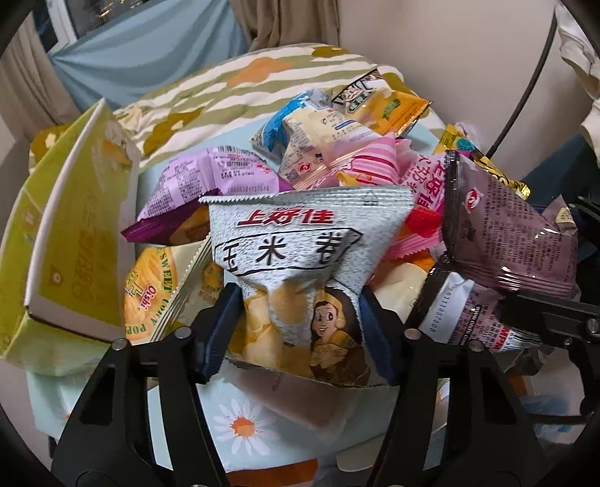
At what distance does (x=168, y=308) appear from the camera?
0.384 feet

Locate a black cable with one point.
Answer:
(530, 88)

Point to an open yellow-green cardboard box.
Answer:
[75, 240]

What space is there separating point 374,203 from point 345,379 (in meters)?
0.09

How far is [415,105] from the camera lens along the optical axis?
0.671 ft

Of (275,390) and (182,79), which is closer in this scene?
(275,390)

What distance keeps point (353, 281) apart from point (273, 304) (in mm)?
37

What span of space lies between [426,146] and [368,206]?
0.735 ft

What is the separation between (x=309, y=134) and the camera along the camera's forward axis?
0.608ft

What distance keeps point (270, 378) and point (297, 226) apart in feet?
0.42

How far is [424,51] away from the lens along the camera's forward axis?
64.7cm

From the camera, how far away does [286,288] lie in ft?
0.29

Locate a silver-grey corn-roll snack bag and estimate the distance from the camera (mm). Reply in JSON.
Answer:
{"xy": [296, 259], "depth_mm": 91}

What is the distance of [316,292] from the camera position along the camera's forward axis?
0.10 m

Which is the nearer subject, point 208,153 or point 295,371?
point 295,371

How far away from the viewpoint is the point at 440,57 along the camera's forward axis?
1.945ft

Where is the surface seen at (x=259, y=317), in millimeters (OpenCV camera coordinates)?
(-17, 37, 94)

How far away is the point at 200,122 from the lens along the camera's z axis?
63.8cm

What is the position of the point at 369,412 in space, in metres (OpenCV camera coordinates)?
(0.055, 0.142, 0.133)

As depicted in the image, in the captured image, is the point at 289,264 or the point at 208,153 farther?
the point at 208,153
